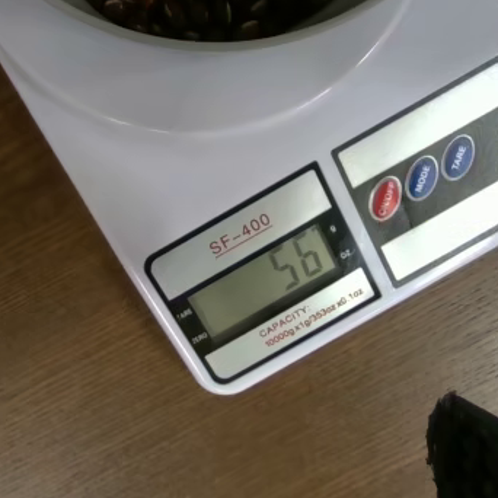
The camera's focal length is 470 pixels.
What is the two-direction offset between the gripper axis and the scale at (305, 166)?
30 millimetres right and 28 millimetres up.

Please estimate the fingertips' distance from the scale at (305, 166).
Roughly 94 millimetres.

